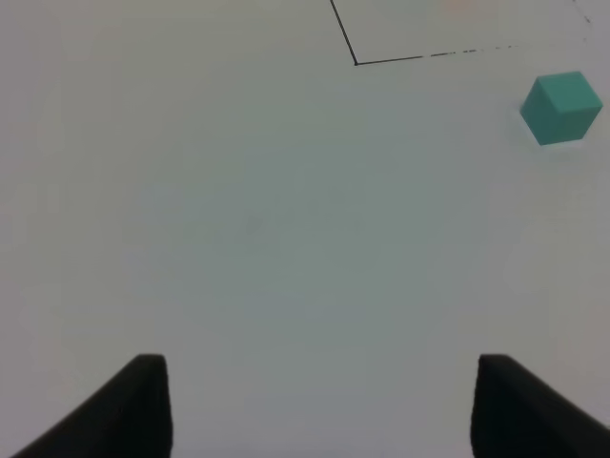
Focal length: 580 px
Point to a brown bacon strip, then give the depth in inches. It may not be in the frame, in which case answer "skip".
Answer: skip
